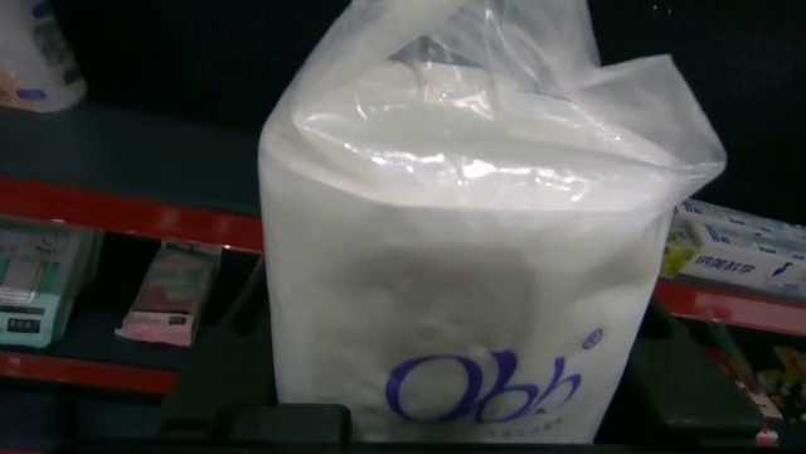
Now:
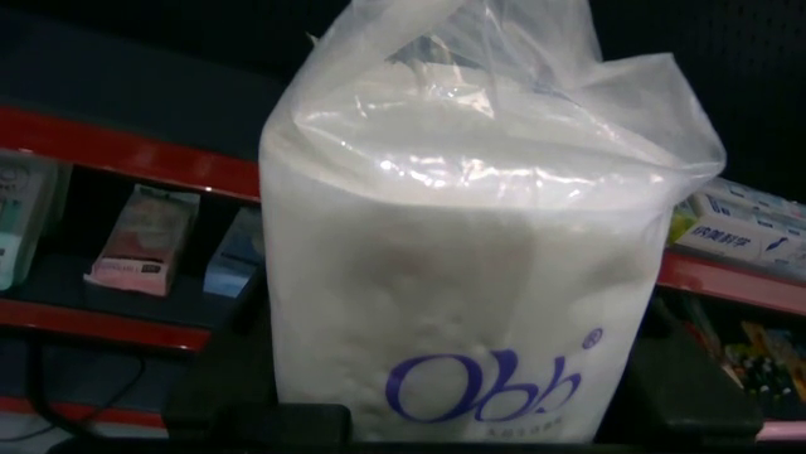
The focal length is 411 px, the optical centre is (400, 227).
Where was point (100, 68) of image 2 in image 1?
[131, 144]
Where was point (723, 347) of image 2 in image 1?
[755, 374]
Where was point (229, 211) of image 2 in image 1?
[248, 263]
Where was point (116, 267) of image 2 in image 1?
[145, 321]
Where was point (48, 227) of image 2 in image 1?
[83, 285]
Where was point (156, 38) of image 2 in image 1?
[180, 112]
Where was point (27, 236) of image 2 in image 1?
[64, 295]
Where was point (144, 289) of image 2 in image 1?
[170, 340]
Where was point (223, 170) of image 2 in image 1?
[241, 230]
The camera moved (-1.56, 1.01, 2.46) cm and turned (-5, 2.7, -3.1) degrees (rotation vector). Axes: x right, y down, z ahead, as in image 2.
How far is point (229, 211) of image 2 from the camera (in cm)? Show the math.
Same point in image 1: (248, 263)
Lens distortion: small
With the camera's turn undone = (248, 263) rotated by (5, -2.7, 3.1) degrees = (225, 218)
Parallax in y = 218 - 211 = 7 px, too small to triangulate
Depth by eye ~ 80.8 cm
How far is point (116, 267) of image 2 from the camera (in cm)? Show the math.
Same point in image 1: (145, 321)
Lens distortion: small
With the camera's turn undone = (145, 321) rotated by (5, -2.7, 3.1) degrees = (118, 272)
Parallax in y = 272 - 267 = 5 px, too small to triangulate
Depth by eye ~ 67.3 cm
